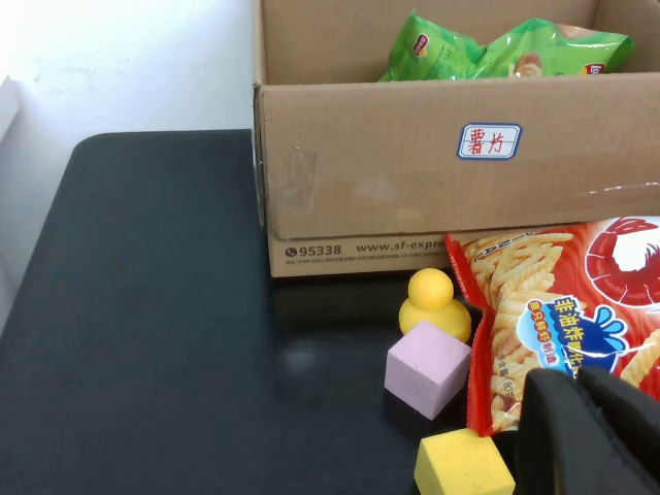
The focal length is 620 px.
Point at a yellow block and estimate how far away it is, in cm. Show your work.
Pixel: (462, 464)
Edges: (416, 462), (504, 462)
Size in pixels = 504 - 416 = 88 px
True size ≈ 4.5 cm
Depth = focal length * true size / size in pixels = 620 * 4.5 / 88 = 31.7 cm
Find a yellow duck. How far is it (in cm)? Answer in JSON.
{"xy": [433, 301], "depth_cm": 40.9}
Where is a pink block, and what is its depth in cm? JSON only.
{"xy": [429, 366], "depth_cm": 36.4}
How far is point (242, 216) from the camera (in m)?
0.533
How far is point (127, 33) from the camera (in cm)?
58.0
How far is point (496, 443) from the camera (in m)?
0.364
